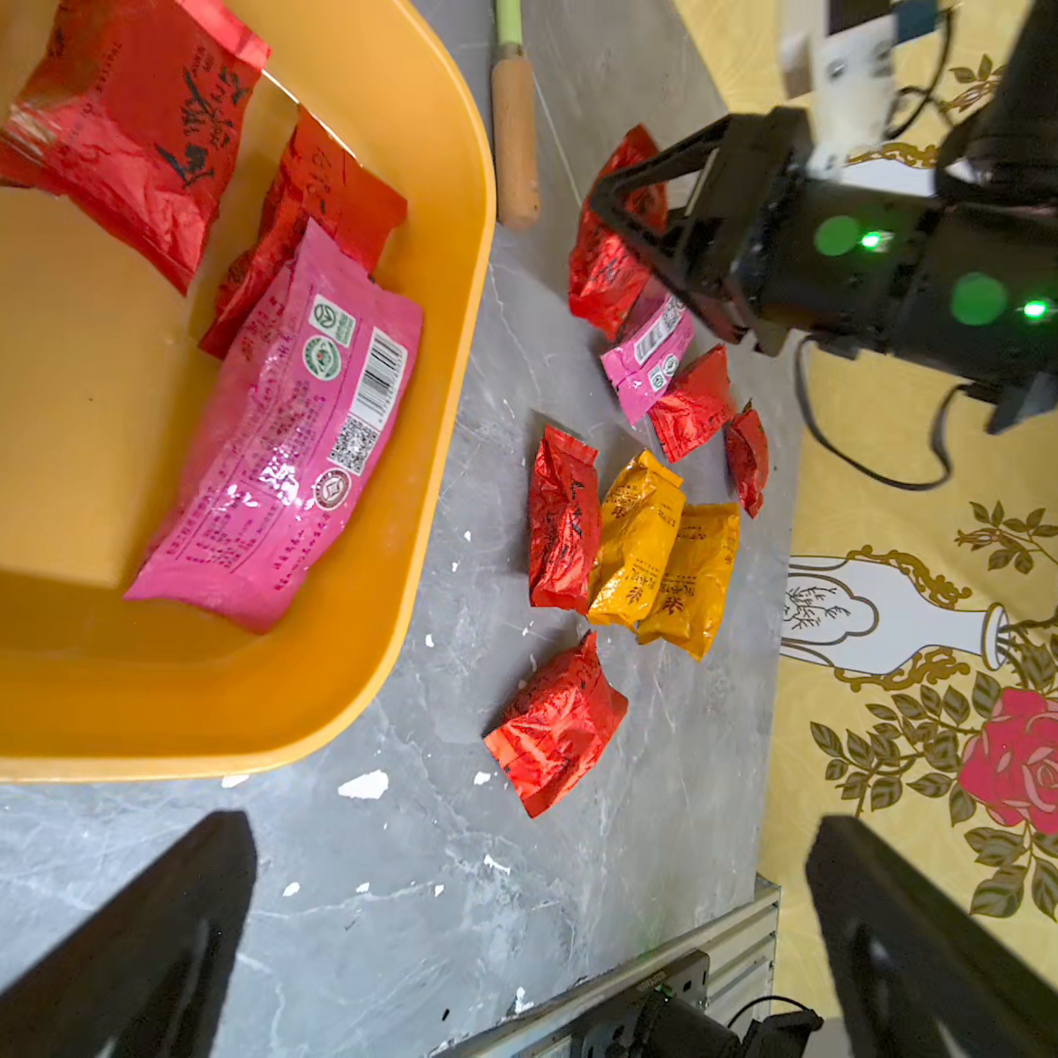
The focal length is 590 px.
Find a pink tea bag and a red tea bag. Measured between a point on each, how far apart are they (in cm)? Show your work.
Pink tea bag: pixel (284, 453), depth: about 19.5 cm
Red tea bag: pixel (566, 479), depth: about 34.5 cm
Gap across the image: about 10.5 cm
Depth gap = 34.5 - 19.5 = 15.0 cm
Distance = sqrt(gap across the image^2 + depth gap^2) = sqrt(10.5^2 + 15.0^2) = 18.3 cm
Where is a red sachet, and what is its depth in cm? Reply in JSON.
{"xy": [120, 134], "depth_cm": 16.9}
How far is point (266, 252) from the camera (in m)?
0.21
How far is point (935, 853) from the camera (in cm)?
61.9
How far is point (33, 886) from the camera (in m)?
0.19
